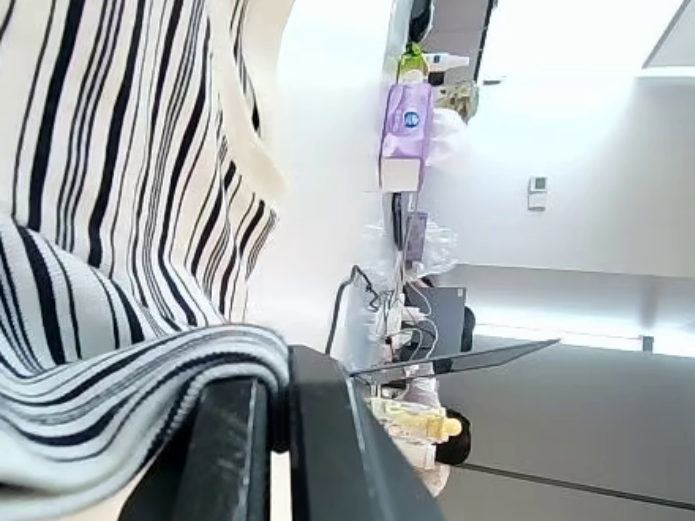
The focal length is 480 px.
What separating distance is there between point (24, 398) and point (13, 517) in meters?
0.02

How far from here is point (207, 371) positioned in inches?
3.00

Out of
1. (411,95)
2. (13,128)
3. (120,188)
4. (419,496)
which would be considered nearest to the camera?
(419,496)

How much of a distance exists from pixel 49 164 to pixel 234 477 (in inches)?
3.17

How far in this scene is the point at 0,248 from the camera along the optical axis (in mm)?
78

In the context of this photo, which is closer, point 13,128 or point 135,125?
point 13,128

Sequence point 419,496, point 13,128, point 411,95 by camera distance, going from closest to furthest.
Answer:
point 419,496
point 13,128
point 411,95

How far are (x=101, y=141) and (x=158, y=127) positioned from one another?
0.090ft

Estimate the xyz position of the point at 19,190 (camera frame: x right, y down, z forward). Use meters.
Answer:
(-0.064, -0.014, 0.090)

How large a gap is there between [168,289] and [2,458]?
8.2 centimetres

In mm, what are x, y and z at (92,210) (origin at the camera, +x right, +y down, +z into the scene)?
(-61, -12, 112)

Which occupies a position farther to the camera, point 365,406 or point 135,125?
point 135,125

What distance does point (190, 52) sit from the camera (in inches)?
6.08

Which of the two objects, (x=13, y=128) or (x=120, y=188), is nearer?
(x=13, y=128)

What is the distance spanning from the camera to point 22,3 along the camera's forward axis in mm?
93

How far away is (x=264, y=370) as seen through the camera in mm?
80

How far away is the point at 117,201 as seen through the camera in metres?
0.12

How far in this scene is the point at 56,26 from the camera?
101 mm

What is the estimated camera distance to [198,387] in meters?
0.07

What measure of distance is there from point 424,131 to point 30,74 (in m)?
0.70

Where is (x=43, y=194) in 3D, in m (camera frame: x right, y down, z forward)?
(-0.063, -0.014, 0.096)

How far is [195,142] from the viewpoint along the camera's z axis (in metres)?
0.16
